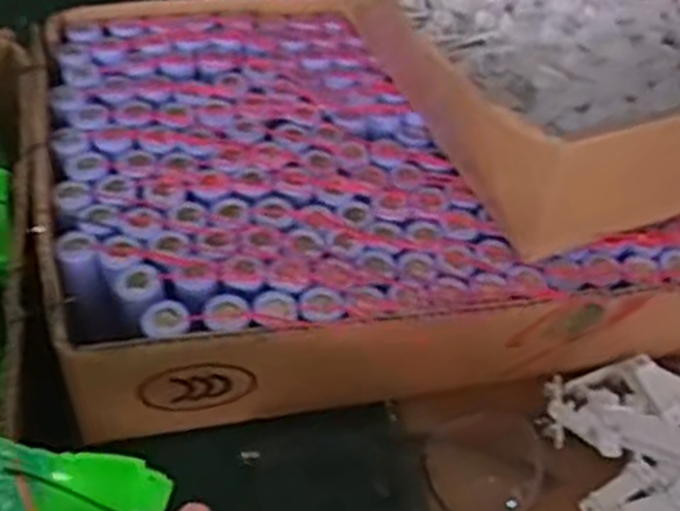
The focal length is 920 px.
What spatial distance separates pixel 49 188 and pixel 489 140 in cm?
18.9

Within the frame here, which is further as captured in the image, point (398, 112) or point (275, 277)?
point (398, 112)

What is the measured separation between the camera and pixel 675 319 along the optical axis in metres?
0.409

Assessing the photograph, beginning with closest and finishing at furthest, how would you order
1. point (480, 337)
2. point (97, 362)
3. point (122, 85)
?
point (97, 362), point (480, 337), point (122, 85)

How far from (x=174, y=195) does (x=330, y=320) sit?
9.5cm

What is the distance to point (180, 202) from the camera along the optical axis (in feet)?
1.329

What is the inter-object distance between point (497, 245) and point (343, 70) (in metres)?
0.142

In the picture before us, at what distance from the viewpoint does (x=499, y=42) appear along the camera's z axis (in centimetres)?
45.7

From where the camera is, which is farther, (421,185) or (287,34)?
(287,34)

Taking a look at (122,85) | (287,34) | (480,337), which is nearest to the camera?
(480,337)

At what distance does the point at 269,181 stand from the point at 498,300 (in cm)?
11.7

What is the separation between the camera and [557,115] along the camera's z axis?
0.406 m

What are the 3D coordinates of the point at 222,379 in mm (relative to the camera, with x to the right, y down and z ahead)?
(-49, 51, 382)

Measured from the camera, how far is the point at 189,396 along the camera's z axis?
38.4 centimetres

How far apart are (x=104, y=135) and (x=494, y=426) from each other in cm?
22.3

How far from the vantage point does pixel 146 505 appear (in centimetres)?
30.1

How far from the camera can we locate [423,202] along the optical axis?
42.1 cm

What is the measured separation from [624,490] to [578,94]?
17.9 cm

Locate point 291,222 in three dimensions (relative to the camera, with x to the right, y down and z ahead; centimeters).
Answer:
(-2.1, -1.5, 40.2)

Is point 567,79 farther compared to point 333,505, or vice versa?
point 567,79

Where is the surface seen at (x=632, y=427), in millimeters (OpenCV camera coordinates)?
(133, 79, 414)

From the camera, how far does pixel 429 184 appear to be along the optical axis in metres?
0.428

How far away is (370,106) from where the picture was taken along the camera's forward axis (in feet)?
1.523
